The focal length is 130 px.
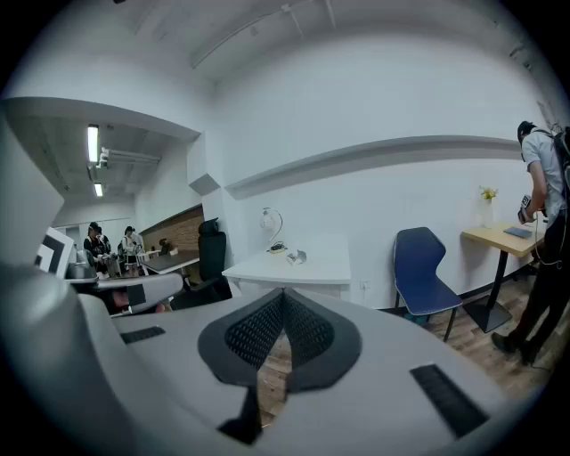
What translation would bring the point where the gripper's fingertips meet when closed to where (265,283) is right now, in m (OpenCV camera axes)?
(-0.104, 0.274, 0.616)

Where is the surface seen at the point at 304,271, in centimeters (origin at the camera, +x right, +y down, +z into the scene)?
(10.1, 24.4, 69.9)

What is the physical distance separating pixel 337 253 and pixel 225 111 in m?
1.84

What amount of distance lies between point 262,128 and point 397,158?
3.785 feet

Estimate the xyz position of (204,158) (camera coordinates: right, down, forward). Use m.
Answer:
(-0.821, -0.690, 1.161)

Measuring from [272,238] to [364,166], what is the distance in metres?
1.04

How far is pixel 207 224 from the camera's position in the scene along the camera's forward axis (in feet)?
4.10

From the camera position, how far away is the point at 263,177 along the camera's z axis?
1275 millimetres

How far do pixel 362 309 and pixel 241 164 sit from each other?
1367 mm

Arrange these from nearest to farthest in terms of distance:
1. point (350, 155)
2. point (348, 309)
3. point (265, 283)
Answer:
1. point (348, 309)
2. point (265, 283)
3. point (350, 155)

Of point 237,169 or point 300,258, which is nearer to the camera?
point 300,258

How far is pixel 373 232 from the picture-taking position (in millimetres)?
948

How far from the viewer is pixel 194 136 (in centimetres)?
120.1

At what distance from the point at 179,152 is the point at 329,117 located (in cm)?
229.9

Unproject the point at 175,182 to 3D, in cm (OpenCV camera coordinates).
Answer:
(-185.2, -73.7, 182.8)

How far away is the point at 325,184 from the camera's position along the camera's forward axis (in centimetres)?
105.4

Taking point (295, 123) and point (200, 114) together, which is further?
point (200, 114)

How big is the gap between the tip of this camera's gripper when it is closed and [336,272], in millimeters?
576

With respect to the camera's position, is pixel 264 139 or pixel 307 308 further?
pixel 264 139

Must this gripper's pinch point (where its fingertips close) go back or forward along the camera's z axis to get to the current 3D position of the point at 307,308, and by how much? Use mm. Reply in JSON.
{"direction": "back", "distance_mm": 29}

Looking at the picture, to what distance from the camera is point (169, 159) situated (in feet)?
6.18

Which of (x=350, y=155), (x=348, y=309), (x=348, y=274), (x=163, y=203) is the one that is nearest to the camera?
(x=348, y=309)

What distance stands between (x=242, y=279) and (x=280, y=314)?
814 mm

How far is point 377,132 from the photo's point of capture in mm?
705

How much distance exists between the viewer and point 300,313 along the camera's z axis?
0.08 metres

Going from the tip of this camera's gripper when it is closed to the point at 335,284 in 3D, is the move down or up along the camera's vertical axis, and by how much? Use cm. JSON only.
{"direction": "down", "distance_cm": 20.4}

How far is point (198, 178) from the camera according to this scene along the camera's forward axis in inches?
48.13
